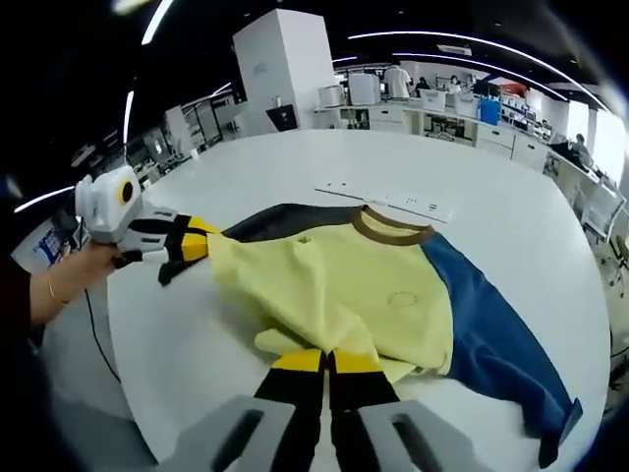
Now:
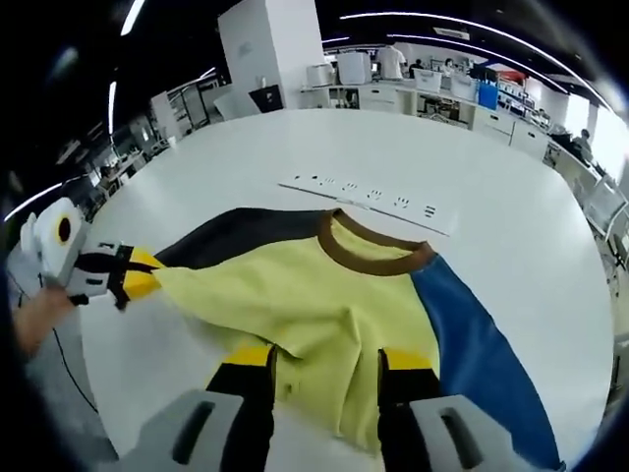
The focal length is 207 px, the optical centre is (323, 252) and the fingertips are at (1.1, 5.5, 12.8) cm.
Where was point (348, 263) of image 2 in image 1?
[375, 238]
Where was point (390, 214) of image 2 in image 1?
[403, 209]
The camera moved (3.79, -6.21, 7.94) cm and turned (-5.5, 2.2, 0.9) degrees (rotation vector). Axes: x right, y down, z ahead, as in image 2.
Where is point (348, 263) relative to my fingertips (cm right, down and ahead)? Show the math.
Match in image 1: (375, 238)
Lens distortion: small
With the camera's turn undone = (375, 238) rotated by (5.5, -2.2, -0.9) degrees = (367, 217)
Parallax in y = 217 − 263 = -46 px
Pixels from centre = 217 − 252 = -35 px
Depth = (focal length × move down − pixels from centre × move ahead) / parallax = (207 × (-6.21) − (-35) × 7.94) / (-46) = (-1285.47 − (-277.9)) / (-46) = -1007.57 / (-46) = 21.9 cm
Right of the camera = (x − centre x) × depth / focal length = (348 − 323) × 21.9 / 207 = 2.6 cm
Down from the camera = (y − centre y) × depth / focal length = (263 − 252) × 21.9 / 207 = 1.2 cm
From the fingertips = (right, down, depth) − fingertips = (2.6, 1.2, 21.9) − (1.1, 5.5, 12.8) = (1.5, -4.3, 9.1) cm
Between the fingers? no
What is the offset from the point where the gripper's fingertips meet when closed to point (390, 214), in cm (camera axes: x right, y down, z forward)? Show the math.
Match in image 1: (403, 209)
Lens distortion: too large to triangulate
Estimated depth ≈ 26.5 cm
Right of the camera ≈ 8.9 cm
Down from the camera ≈ -5.1 cm
From the fingertips = (right, down, depth) − fingertips = (8.9, -5.1, 26.5) − (1.1, 5.5, 12.8) = (7.8, -10.6, 13.7) cm
Between the fingers? no
